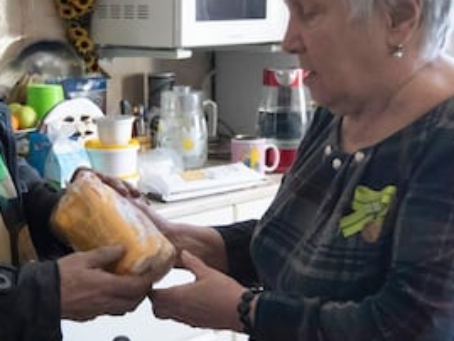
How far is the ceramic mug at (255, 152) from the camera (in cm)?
249.6
